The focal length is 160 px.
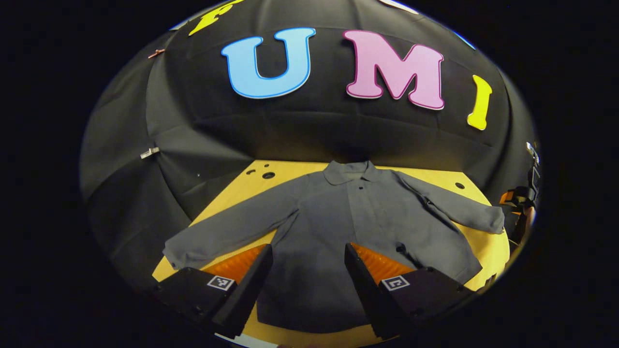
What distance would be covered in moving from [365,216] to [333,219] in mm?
81

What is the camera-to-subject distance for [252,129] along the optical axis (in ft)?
1.884

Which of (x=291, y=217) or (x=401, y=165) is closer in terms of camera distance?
(x=291, y=217)

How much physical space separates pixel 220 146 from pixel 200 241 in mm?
536

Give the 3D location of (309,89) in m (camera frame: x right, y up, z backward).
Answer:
(0.001, 0.316, -0.418)

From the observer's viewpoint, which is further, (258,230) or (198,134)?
(198,134)

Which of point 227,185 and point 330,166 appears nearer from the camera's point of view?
point 330,166

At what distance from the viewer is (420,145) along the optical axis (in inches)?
19.29

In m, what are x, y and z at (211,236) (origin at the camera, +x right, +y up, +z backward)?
(-0.253, -0.173, -0.316)

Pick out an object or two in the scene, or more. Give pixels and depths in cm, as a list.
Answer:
- yellow table (285, 174): 61.1 cm
- grey collared shirt (338, 227): 34.2 cm

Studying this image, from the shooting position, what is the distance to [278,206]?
0.418 m

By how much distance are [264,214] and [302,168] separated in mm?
311

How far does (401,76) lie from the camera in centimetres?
31.5

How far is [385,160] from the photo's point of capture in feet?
1.939

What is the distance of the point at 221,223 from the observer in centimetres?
36.0

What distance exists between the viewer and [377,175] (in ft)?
1.746

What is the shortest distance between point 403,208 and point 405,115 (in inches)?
13.72

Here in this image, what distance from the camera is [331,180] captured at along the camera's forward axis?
1.696 feet
